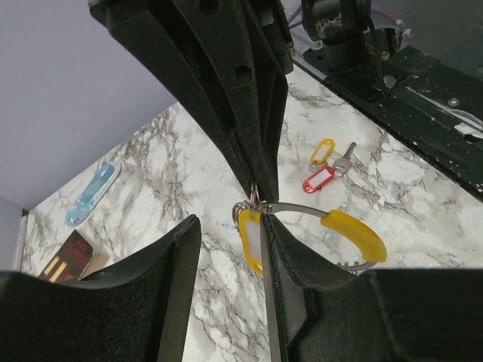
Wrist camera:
Looking at a see-through print of this image from behind, is the yellow tag at pixel (249, 222) to the right or left of the curved yellow plastic segment at pixel (337, 220)? Answer: right
When the curved yellow plastic segment at pixel (337, 220) and the yellow tag at pixel (249, 222) are slid together sideways, which edge of the yellow tag at pixel (249, 222) makes contact, left or right? Answer: right
